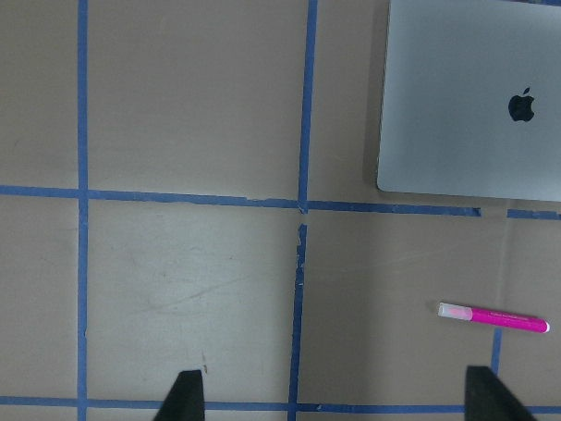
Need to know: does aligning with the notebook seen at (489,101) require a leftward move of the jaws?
No.
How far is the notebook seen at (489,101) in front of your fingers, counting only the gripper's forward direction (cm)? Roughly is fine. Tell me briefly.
Estimated 33 centimetres.
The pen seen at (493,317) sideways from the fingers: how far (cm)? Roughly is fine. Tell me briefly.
Best guess: 22 centimetres right.
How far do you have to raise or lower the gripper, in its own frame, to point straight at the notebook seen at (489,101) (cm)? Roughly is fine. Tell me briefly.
Shift 16 centimetres up.
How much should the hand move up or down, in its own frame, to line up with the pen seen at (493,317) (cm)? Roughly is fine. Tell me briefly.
Go 9 centimetres down.
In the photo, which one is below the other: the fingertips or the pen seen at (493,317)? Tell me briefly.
The fingertips appear below the pen seen at (493,317) in the photo.
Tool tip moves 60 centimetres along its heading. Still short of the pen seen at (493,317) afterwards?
No.
